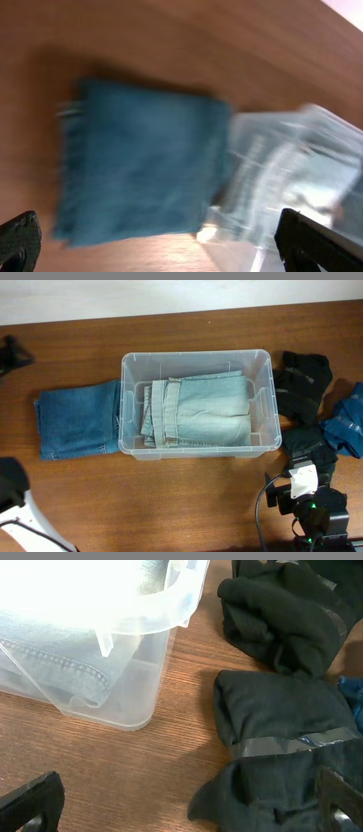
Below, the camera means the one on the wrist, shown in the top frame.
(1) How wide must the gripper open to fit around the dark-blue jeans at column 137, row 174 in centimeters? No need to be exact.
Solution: Looks like 25 centimeters.
